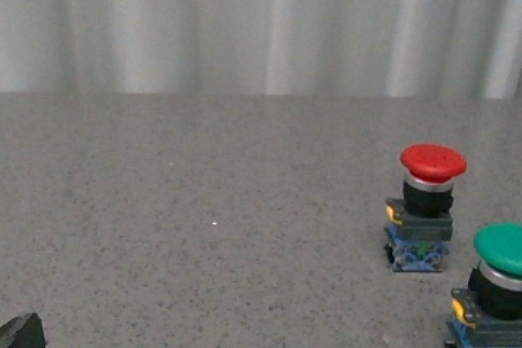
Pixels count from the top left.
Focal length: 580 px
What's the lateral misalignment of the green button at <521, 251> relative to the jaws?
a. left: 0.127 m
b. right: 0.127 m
b.
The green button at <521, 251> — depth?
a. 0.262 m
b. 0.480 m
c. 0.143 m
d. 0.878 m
a.
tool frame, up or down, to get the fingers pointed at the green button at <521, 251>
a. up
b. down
b.
